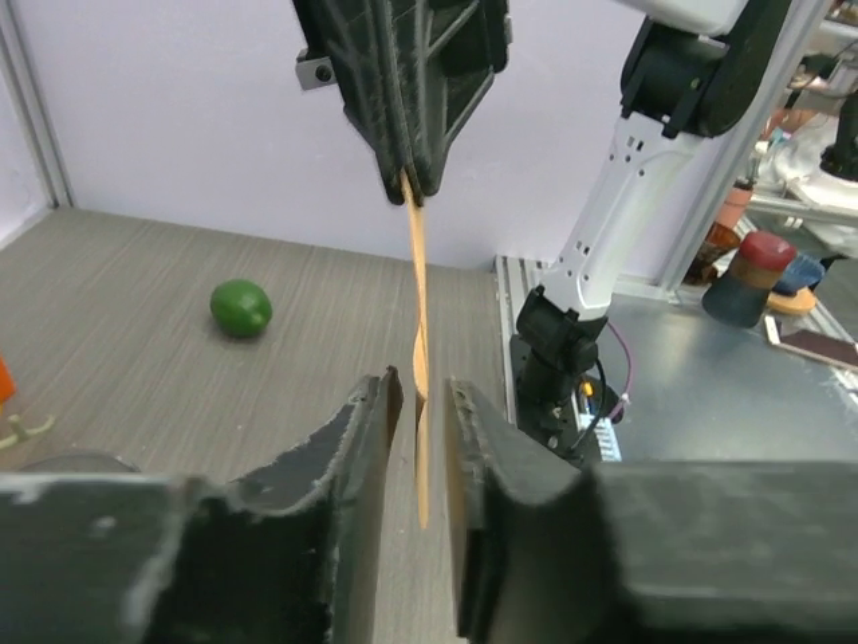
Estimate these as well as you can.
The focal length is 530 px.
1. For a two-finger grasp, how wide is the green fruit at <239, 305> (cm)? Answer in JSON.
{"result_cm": 7.0}
